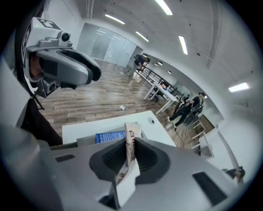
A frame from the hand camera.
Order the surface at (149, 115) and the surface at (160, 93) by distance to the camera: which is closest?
The surface at (149, 115).

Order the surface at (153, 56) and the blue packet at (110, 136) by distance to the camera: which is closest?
The blue packet at (110, 136).

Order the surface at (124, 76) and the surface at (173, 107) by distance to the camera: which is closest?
The surface at (124, 76).

